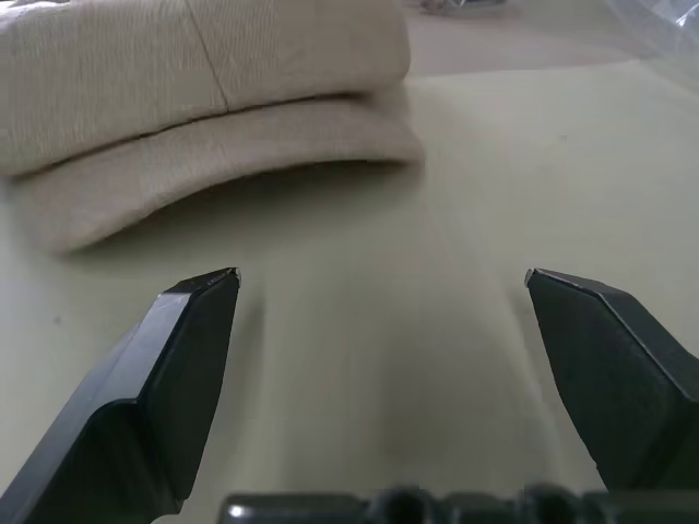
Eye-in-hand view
Say whether the spot at pixel (174, 368) sits closer to the lens than the spot at pixel (139, 168) does. Answer yes or no. Answer: Yes
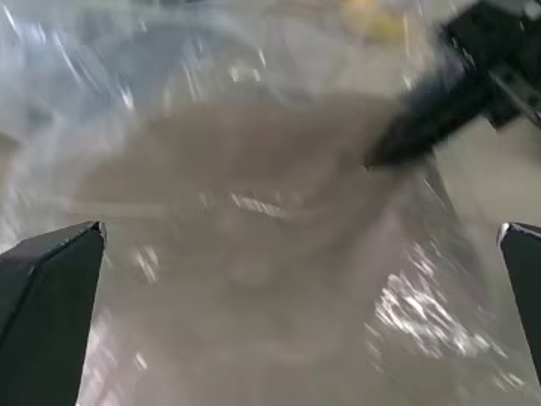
Say whether the spot at pixel (499, 47) sits closer to the lens than the spot at pixel (26, 310) does. Answer yes or no. Answer: No
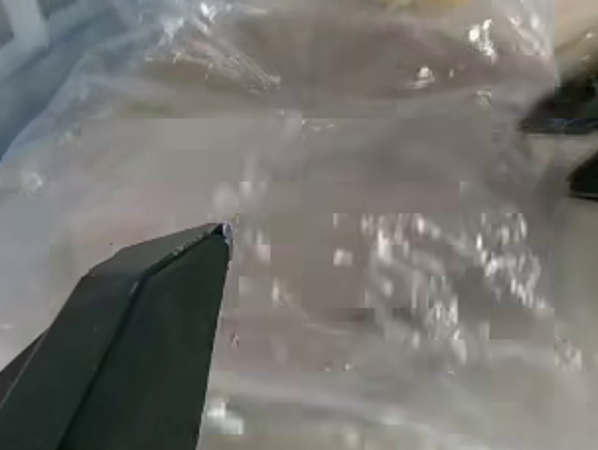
Say whether the spot at pixel (318, 304) sits closer to the lens than the spot at pixel (139, 115) does. Answer yes or no. Answer: Yes
